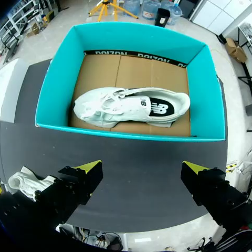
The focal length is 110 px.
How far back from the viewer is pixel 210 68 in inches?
8.01

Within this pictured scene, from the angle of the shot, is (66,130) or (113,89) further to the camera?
(113,89)

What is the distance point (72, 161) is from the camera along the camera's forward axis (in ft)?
1.036

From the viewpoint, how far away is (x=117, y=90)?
0.253m

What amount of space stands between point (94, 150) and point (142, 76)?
0.275 metres

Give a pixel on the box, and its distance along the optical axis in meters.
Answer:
(53, 89), 0.212 meters

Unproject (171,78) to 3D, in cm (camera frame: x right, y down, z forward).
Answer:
(15.0, -16.2, 33.5)

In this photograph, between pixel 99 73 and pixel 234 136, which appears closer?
pixel 99 73

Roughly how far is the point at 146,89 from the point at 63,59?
0.757 ft

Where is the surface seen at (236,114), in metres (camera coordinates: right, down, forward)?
(1.753, -0.184, 1.098)

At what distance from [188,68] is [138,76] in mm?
192

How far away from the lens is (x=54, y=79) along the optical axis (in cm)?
20.8

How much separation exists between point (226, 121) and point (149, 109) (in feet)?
1.318

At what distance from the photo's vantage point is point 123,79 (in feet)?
1.094

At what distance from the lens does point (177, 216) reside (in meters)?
0.301

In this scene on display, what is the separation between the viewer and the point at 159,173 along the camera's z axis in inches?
12.46

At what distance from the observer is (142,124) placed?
0.318m
